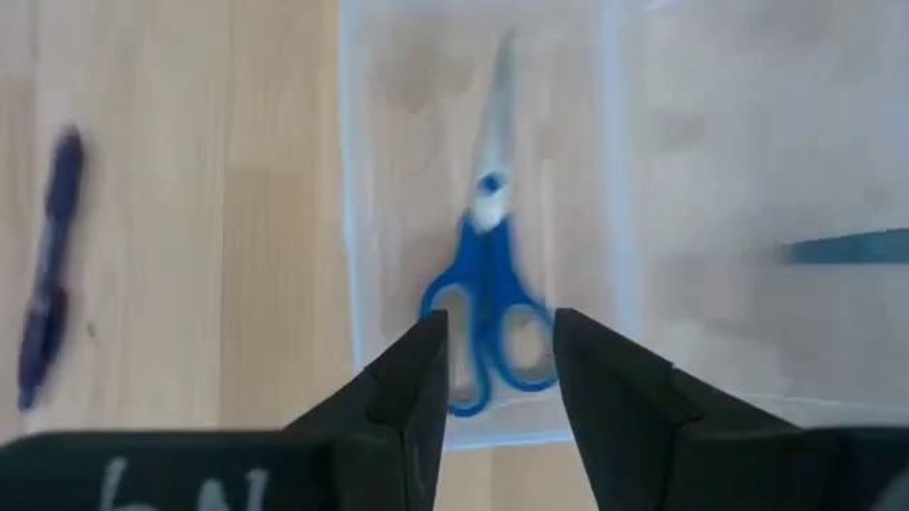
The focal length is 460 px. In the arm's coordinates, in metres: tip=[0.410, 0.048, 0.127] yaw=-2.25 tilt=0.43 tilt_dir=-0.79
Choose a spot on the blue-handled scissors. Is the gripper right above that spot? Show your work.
Blue-handled scissors: pixel (489, 290)
Spot straight below the gripper: (463, 302)
Offset right in the picture: about 0.014 m
Offset up in the picture: about 0.006 m
Picture right, in the arm's axes = (cos(yaw), sin(yaw)) = (cos(-2.25), sin(-2.25)) = (-0.628, -0.778)
Picture up, in the arm's axes = (-sin(yaw), cos(yaw)) = (0.778, -0.628)
Move = offset right * picture right + offset up * picture up = 0.014 * (-0.628, -0.778) + 0.006 * (0.778, -0.628) = (-0.004, -0.015) m
New position = tip + move = (0.410, 0.048) + (-0.004, -0.015) = (0.406, 0.033) m
Length of the move = sqrt((-0.004)^2 + (-0.015)^2) = 0.016 m
Lined up (within 0.02 m)? 0.016 < 0.02, so yes
